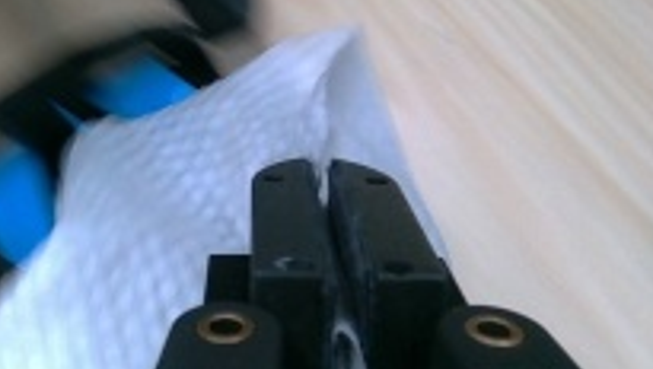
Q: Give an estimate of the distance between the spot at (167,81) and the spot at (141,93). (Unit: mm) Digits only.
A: 7
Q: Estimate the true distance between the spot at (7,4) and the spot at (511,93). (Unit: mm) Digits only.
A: 144
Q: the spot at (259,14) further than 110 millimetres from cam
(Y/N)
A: Y
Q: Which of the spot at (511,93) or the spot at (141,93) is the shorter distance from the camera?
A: spot at (141,93)
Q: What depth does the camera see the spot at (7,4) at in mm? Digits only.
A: 191
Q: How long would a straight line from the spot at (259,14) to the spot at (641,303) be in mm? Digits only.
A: 122
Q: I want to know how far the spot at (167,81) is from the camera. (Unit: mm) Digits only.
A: 150
